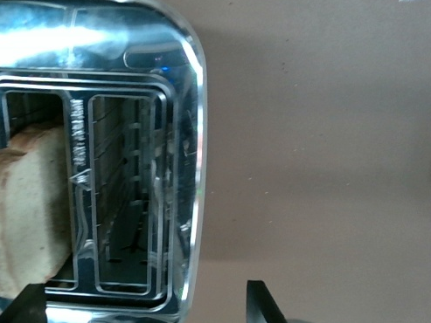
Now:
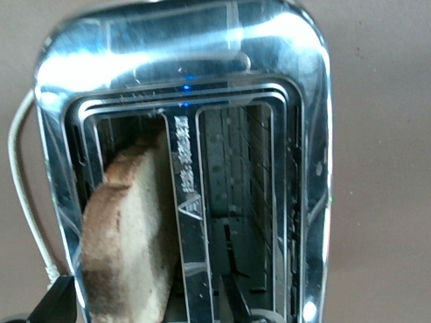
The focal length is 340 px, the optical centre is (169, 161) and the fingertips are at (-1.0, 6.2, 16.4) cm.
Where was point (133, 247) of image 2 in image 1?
[22, 205]
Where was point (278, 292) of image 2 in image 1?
[153, 263]
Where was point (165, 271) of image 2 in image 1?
[67, 235]
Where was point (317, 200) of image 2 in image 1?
[186, 186]
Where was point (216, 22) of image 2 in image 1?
[107, 24]
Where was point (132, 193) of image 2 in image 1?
[27, 160]
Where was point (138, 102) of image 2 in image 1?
[41, 82]
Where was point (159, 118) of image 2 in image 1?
[60, 98]
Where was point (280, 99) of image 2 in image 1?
[158, 97]
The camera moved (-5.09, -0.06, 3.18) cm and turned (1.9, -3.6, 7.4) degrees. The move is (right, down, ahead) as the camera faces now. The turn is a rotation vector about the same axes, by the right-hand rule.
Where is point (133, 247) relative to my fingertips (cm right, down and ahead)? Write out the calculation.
In image 1: (22, 205)
Lens distortion: small
Corrected for the turn = (22, 205) rotated by (-1.9, 3.6, -7.4) degrees = (53, 232)
Parallax in x = 53 - 133 = -80 px
Pixels from centre = 53 - 169 = -116 px
Depth = (focal length * move right - pixels from centre * move ahead) / parallax = (340 * (-5.09) - (-116) * 3.18) / (-80) = (-1730.6 - (-368.88)) / (-80) = -1361.72 / (-80) = 17.0 cm
Right of the camera = (x - centre x) * depth / focal length = (133 - 169) * 17.0 / 340 = -1.8 cm
Down from the camera = (y - centre y) * depth / focal length = (247 - 161) * 17.0 / 340 = 4.3 cm
Offset = (right, down, depth) - fingertips = (-1.8, 4.3, 17.0) - (-1.0, 6.2, 16.4) = (-0.8, -1.9, 0.6) cm
Is that point where the fingertips would close? no
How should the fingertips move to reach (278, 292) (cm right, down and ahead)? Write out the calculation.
In image 1: (153, 263)
Lens distortion: small
Corrected for the turn = (153, 263) rotated by (-1.9, 3.6, -7.4) degrees = (188, 275)
Parallax in x = 188 - 278 = -90 px
Pixels from centre = 188 - 169 = 19 px
Depth = (focal length * move right - pixels from centre * move ahead) / parallax = (340 * (-5.09) - 19 * 3.18) / (-90) = (-1730.6 - 60.42) / (-90) = -1791.02 / (-90) = 19.9 cm
Right of the camera = (x - centre x) * depth / focal length = (278 - 169) * 19.9 / 340 = 6.4 cm
Down from the camera = (y - centre y) * depth / focal length = (292 - 161) * 19.9 / 340 = 7.7 cm
Offset = (right, down, depth) - fingertips = (6.4, 7.7, 19.9) - (-1.0, 6.2, 16.4) = (7.4, 1.5, 3.5) cm
Is that point where the fingertips would close? no
